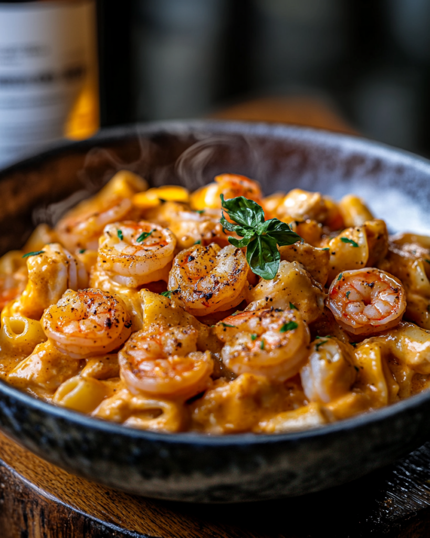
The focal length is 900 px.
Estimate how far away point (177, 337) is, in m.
0.407
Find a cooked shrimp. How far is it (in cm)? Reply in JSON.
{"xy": [264, 342], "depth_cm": 39.6}
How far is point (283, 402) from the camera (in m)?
0.399
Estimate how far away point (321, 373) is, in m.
0.395
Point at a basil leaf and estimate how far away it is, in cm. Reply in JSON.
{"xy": [243, 210], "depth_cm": 44.6}
